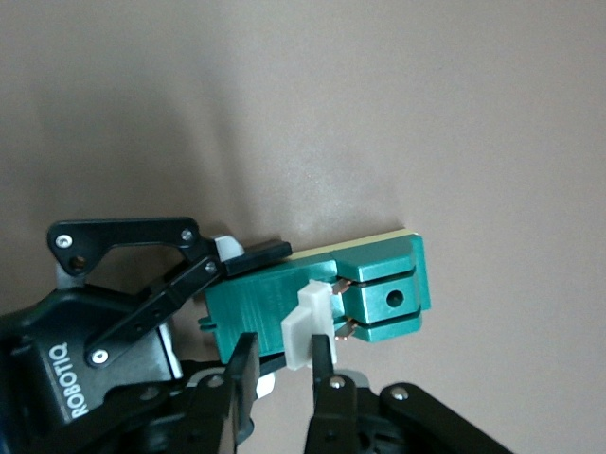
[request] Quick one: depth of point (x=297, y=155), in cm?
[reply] ~20.8 cm
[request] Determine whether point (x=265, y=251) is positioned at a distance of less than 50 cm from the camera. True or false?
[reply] true
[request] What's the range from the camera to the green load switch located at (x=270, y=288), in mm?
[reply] ~185 mm
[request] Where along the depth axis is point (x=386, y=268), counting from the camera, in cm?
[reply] ~17.6 cm
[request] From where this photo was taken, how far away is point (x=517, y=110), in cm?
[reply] ~22.5 cm
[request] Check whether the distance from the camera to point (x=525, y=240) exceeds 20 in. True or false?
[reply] false
